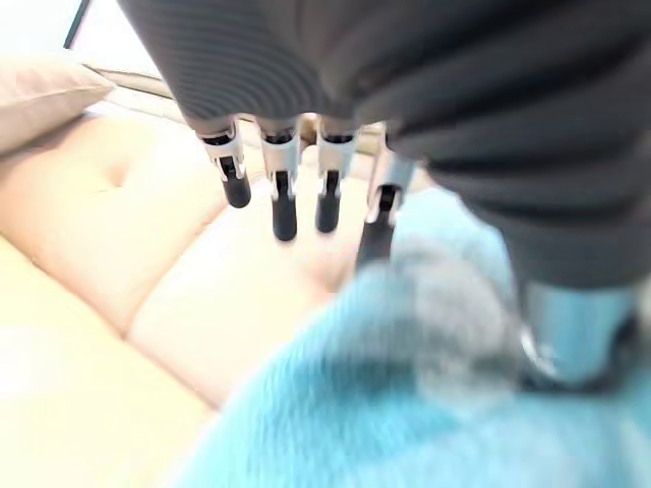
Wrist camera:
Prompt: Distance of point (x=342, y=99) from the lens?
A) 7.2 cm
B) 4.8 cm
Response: A

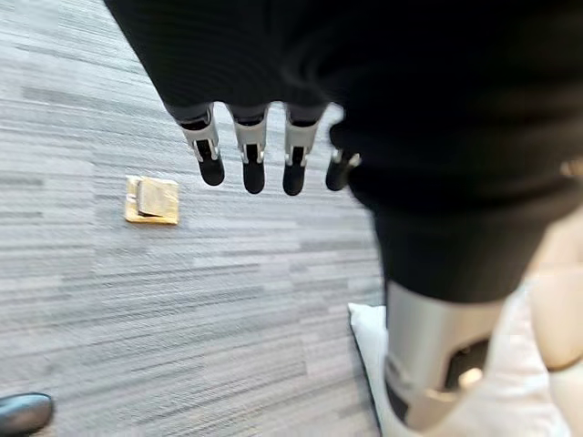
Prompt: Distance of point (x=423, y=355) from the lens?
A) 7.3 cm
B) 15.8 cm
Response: A

